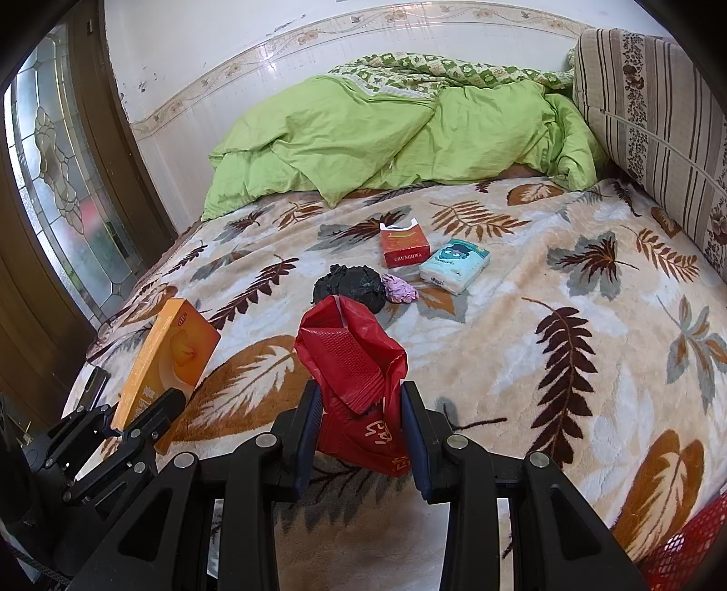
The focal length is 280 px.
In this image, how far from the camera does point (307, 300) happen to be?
328 mm

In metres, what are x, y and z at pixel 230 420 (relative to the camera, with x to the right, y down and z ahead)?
(-0.112, 0.093, 0.213)

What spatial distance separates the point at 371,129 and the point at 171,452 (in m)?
0.657

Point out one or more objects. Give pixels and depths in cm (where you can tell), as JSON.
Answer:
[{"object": "red cigarette pack", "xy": [405, 246], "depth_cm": 32.8}, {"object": "glass-panelled door", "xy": [59, 172]}, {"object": "crumpled red plastic bag", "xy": [356, 377], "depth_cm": 11.4}, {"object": "pale blue tissue pack", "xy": [454, 266], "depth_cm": 27.8}, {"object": "pink paper wad", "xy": [400, 288], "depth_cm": 28.2}, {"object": "black crumpled bag", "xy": [352, 284], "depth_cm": 27.6}]

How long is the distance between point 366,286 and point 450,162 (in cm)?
43.8

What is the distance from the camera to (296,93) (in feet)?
1.824

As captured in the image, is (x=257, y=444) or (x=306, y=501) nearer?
(x=257, y=444)

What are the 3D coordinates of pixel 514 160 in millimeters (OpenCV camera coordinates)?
(350, -344, 484)

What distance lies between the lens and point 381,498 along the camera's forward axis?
147 mm

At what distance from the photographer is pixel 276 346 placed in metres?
0.277

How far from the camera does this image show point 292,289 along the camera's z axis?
13.83 inches

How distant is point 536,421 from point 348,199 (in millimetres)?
540

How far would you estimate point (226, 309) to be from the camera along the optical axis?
348 millimetres

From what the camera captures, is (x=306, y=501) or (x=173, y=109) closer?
(x=306, y=501)

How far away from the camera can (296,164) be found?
1.803 feet

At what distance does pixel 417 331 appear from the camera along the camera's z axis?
0.822ft

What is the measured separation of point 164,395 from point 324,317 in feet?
0.386
